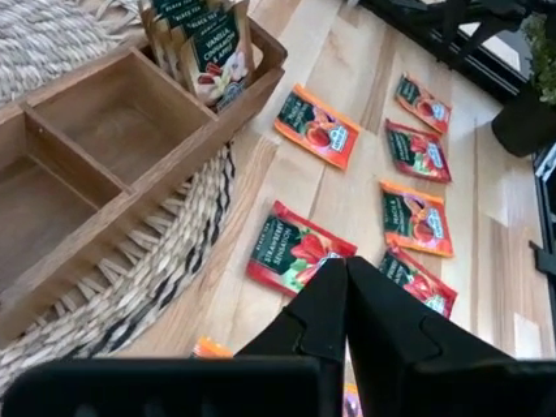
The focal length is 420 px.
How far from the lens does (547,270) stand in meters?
0.424

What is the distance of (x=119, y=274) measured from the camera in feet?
0.815

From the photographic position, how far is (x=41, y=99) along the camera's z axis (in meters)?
0.225

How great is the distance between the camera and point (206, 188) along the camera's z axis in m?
0.300

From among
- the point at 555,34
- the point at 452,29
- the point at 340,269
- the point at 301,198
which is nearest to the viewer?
the point at 340,269

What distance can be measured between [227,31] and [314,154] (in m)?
0.134

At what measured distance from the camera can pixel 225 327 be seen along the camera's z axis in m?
0.263

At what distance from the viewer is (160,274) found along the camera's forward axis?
10.15 inches

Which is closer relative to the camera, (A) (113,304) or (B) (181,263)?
(A) (113,304)

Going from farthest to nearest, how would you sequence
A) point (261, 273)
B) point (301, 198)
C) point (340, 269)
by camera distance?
point (301, 198) > point (261, 273) > point (340, 269)

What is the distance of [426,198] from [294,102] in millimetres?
155

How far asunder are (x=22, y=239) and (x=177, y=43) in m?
0.141

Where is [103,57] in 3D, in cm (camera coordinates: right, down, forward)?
(-10.2, -8.9, 25.4)

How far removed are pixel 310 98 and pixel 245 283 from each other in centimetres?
19.8

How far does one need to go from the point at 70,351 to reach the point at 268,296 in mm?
119

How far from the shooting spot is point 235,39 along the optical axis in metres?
0.280

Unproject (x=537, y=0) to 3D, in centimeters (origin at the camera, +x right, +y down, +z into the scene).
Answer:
(24.4, -19.6, 37.5)

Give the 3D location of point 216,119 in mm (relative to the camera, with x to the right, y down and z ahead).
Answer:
(-38, -56, 269)

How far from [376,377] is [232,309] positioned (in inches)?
8.05

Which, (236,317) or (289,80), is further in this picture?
(289,80)

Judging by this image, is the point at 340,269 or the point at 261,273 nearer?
the point at 340,269

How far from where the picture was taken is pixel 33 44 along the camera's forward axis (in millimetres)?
297

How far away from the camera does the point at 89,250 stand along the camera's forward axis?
0.213m
